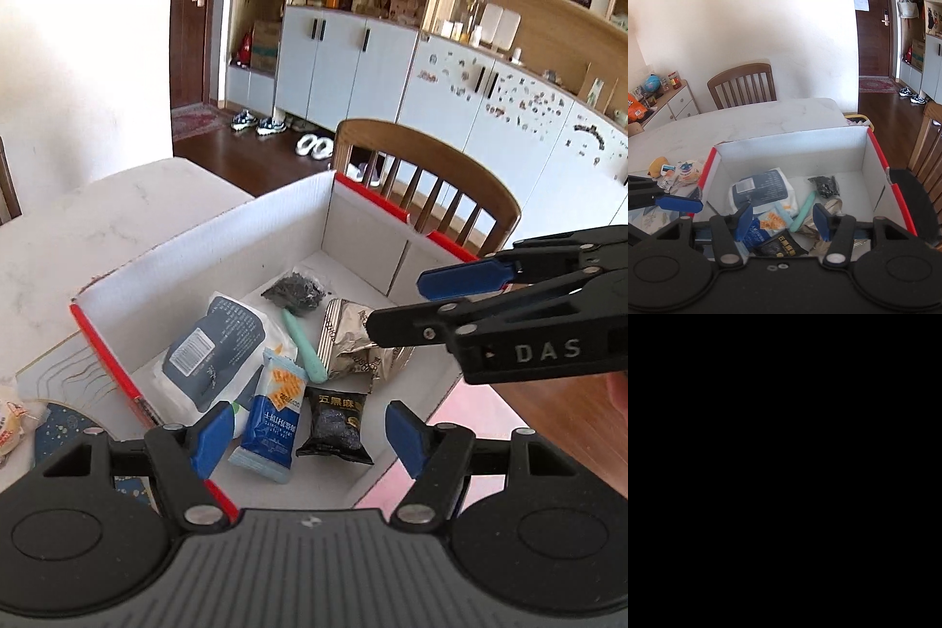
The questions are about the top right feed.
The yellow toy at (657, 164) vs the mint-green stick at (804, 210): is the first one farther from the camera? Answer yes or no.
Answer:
yes
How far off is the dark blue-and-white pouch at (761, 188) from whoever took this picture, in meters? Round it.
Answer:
0.29 meters
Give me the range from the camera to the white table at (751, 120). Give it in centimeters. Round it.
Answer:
57 centimeters
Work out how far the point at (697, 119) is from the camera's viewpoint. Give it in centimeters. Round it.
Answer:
67 centimeters
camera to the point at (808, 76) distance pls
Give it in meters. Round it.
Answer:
1.17 meters
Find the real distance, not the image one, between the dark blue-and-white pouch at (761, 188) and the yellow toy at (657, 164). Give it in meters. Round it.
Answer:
0.36 meters
